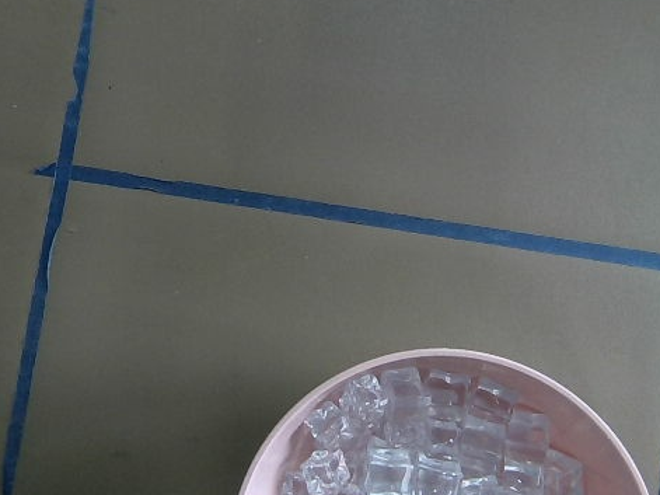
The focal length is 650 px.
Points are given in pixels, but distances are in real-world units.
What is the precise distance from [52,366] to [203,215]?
0.451ft

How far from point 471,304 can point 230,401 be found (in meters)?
0.16

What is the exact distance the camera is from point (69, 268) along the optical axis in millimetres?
417

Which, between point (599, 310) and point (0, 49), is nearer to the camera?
point (599, 310)

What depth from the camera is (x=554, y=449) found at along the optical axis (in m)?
0.35

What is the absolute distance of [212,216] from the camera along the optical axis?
1.355 ft

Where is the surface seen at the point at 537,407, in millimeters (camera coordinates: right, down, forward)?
(111, 86, 346)

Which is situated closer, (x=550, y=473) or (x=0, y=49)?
(x=550, y=473)

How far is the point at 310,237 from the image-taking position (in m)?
0.41

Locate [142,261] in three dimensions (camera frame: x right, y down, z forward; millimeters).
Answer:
(-120, 9, 414)

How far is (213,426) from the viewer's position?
0.41m

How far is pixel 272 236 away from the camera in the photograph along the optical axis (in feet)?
1.34

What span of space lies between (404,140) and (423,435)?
17.9 centimetres

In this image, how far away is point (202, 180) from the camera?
0.41 meters

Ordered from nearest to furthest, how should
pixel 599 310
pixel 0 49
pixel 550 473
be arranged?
pixel 550 473 < pixel 599 310 < pixel 0 49

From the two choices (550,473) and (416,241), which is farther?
(416,241)

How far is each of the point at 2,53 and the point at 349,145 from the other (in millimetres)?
236

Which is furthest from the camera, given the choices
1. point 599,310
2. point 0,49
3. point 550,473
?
point 0,49

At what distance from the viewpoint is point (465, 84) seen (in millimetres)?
407

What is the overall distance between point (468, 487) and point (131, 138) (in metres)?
0.29

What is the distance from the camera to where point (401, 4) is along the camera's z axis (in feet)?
1.35

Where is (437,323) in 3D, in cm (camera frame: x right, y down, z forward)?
(6.7, 4.7, 40.0)

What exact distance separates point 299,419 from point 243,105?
0.663 feet
